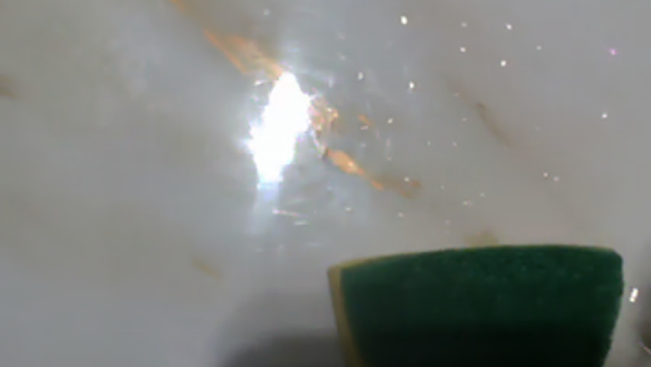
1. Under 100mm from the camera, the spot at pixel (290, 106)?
No
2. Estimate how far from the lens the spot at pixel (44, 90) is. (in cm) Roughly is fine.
22cm
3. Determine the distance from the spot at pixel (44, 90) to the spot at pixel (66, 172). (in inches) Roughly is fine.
1in
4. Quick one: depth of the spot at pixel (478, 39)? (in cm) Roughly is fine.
23cm
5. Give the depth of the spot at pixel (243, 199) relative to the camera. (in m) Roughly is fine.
0.22m
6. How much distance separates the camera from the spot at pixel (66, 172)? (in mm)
219mm
